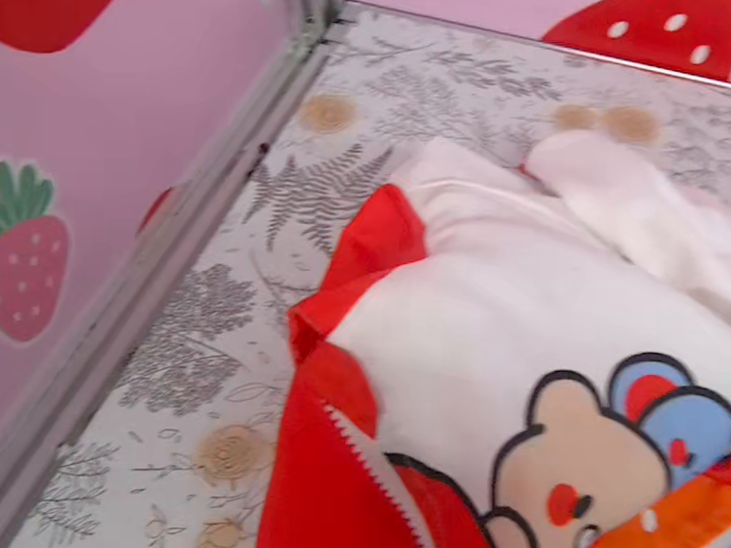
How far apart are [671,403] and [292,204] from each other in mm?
266

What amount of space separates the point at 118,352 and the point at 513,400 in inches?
9.63

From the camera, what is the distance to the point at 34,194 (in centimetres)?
37.0

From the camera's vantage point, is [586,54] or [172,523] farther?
[586,54]

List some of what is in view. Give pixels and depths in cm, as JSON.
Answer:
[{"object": "cloth", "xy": [539, 336], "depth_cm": 21.2}]

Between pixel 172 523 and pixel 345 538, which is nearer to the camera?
pixel 345 538

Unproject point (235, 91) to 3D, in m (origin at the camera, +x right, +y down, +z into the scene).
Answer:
(-0.091, -0.127, 0.509)

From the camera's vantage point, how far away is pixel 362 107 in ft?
1.52

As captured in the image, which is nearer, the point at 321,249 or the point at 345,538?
the point at 345,538

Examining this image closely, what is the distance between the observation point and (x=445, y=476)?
0.695ft

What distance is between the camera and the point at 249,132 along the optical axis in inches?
18.69

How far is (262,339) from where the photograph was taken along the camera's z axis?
0.36 metres

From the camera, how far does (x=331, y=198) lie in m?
0.41

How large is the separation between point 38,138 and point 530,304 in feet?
0.91

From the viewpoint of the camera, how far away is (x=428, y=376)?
0.703 feet

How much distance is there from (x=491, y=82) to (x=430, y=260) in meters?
0.29

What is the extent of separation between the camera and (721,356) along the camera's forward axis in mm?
215

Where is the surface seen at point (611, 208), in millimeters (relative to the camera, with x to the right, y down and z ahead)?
(112, -27, 278)
